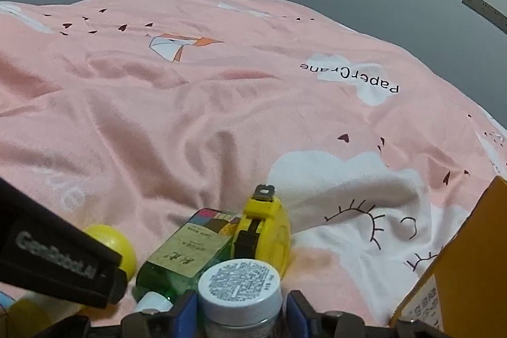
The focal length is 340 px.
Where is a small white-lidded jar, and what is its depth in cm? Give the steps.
Location: (238, 293)
Edges: (201, 312), (281, 303)
Span in the image = √((281 - 201)² + (312 - 303)²) = 81 px
Physical span ≈ 3.2 cm
Depth = focal length × physical span / span in the image = 340 × 3.2 / 81 = 13.4 cm
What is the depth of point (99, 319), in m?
0.15
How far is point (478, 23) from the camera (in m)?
1.34
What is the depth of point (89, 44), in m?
0.33
